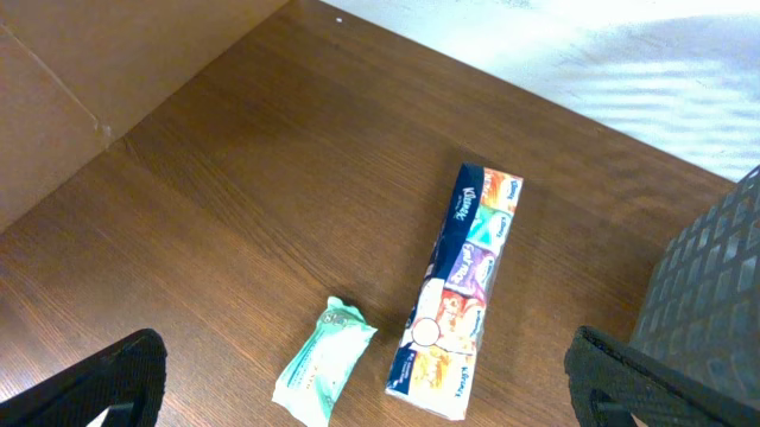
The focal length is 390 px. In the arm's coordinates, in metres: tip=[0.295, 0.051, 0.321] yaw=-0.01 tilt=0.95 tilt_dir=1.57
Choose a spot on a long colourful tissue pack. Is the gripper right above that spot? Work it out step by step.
Long colourful tissue pack: pixel (431, 375)
Spot straight below the gripper: (381, 405)
Offset right in the picture ~ 0.046 m
Offset up in the picture ~ 0.023 m
Picture right, in the arm's axes = (cos(yaw), sin(yaw)) = (cos(-0.01), sin(-0.01)) = (1.000, -0.010)
Picture up, in the arm's axes = (-sin(yaw), cos(yaw)) = (0.010, 1.000)
Move = offset right * picture right + offset up * picture up = 0.046 * (1.000, -0.010) + 0.023 * (0.010, 1.000) = (0.046, 0.023) m
Target = tip + move = (0.295, 0.051) + (0.046, 0.023) = (0.341, 0.074) m
Distance to move = sqrt(0.046**2 + 0.023**2) = 0.051 m
Lined up (within 0.02 m)? 0.051 >= 0.02, so no
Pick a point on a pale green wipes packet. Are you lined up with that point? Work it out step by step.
Pale green wipes packet: pixel (312, 378)
Spot straight below the gripper: (381, 405)
Offset right in the picture ~ -0.066 m
Offset up in the picture ~ 0.021 m
Picture right, in the arm's axes = (cos(yaw), sin(yaw)) = (cos(-0.01), sin(-0.01)) = (1.000, -0.010)
Picture up, in the arm's axes = (-sin(yaw), cos(yaw)) = (0.010, 1.000)
Move = offset right * picture right + offset up * picture up = -0.066 * (1.000, -0.010) + 0.021 * (0.010, 1.000) = (-0.066, 0.022) m
Target = tip + move = (0.295, 0.051) + (-0.066, 0.022) = (0.229, 0.073) m
Distance to move = sqrt((-0.066)**2 + 0.022**2) = 0.070 m
Lined up (within 0.02 m)? 0.070 >= 0.02, so no
